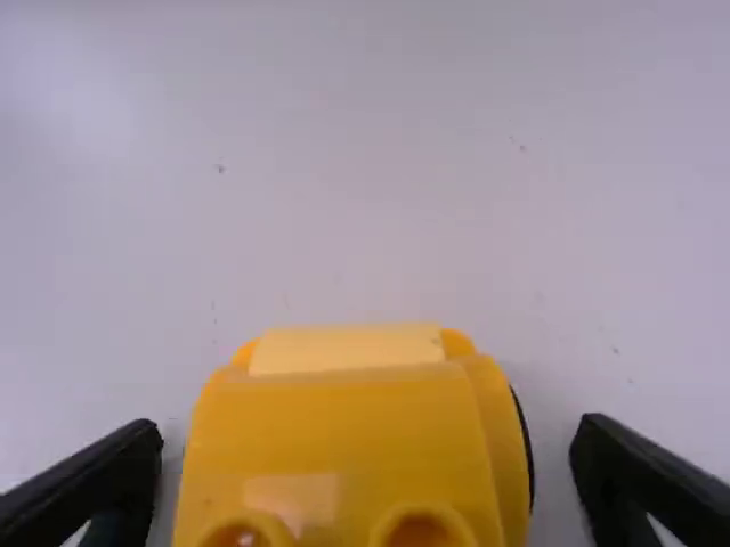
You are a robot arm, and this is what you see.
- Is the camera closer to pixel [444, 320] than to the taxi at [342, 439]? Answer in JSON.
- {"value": false}
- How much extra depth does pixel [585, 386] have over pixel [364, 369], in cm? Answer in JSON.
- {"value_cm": 3.6}
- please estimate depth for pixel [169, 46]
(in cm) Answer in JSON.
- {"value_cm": 18.2}
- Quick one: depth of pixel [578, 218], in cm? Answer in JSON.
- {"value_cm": 13.1}
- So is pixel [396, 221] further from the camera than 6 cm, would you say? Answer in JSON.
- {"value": true}
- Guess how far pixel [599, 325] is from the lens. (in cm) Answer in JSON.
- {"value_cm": 11.4}
